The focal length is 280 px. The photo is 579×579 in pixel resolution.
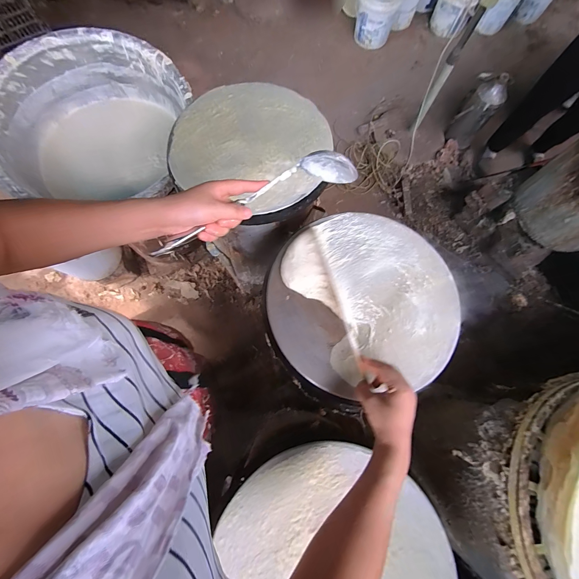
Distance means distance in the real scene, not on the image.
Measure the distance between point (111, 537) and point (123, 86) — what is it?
119.8 centimetres

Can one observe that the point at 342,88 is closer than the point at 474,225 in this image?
No

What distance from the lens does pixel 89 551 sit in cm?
15.1

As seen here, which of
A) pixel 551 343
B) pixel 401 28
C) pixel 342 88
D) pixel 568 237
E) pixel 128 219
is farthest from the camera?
pixel 401 28

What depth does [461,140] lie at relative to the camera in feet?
5.22

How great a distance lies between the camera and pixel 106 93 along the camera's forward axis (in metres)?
0.93

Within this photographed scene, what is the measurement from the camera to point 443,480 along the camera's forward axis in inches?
23.53

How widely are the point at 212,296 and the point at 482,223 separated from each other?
52.58 inches

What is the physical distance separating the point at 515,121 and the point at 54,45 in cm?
195.2

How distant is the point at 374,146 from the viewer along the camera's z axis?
63.15 inches

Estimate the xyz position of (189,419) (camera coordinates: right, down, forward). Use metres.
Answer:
(-0.100, 0.130, 0.279)

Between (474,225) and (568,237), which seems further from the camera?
(474,225)

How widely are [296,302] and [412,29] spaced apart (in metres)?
2.43

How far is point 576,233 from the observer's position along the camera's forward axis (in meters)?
0.99

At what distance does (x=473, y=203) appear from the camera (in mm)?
1288

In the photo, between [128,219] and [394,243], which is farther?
[394,243]

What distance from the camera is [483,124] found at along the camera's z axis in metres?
1.50

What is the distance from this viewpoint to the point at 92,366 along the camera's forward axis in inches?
9.62

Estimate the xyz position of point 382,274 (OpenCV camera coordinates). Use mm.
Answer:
(183, -29, 551)

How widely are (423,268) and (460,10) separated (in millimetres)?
2214

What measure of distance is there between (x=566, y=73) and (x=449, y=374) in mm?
1456

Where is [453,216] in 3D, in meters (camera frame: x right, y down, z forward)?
(0.851, -0.380, 1.449)

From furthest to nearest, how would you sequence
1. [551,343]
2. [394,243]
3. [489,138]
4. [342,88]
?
[342,88]
[489,138]
[551,343]
[394,243]
